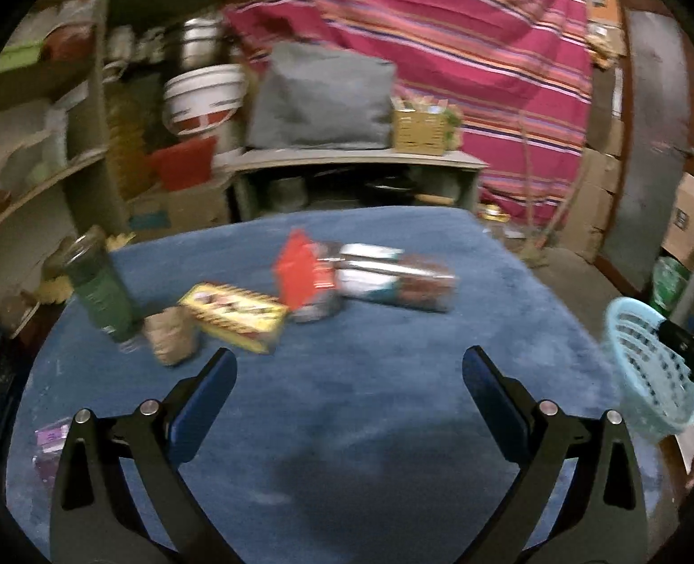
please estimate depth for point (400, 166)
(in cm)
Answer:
The camera is 85.8 centimetres from point (400, 166).
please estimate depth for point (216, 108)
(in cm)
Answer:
The camera is 71.0 centimetres from point (216, 108).
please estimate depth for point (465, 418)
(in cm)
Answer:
The camera is 18.2 centimetres from point (465, 418).
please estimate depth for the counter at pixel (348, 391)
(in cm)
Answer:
The camera is 21.1 centimetres from the counter at pixel (348, 391).
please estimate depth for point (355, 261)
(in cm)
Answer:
The camera is 27.6 centimetres from point (355, 261).
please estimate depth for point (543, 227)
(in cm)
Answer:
The camera is 131.0 centimetres from point (543, 227).
